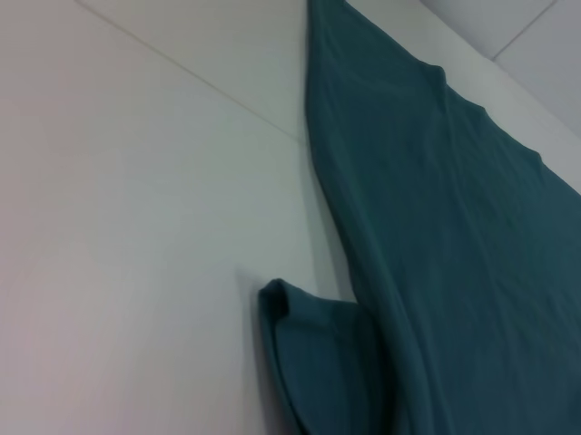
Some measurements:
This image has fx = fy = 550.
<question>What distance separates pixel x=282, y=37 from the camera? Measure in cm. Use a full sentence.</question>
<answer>Pixel x=282, y=37 lies at roughly 43.8 cm from the camera.</answer>
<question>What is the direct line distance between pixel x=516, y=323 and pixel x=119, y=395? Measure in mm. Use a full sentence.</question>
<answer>The vector from pixel x=516, y=323 to pixel x=119, y=395 has a length of 299 mm.</answer>
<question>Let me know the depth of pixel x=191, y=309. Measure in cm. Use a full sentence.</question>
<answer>Pixel x=191, y=309 has a depth from the camera of 21.7 cm.</answer>
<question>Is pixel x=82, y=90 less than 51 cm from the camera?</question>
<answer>yes</answer>
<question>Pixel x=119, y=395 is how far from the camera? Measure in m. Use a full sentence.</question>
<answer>Looking through the camera, pixel x=119, y=395 is about 0.178 m away.</answer>
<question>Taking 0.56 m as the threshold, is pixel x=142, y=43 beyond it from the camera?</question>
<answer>no</answer>
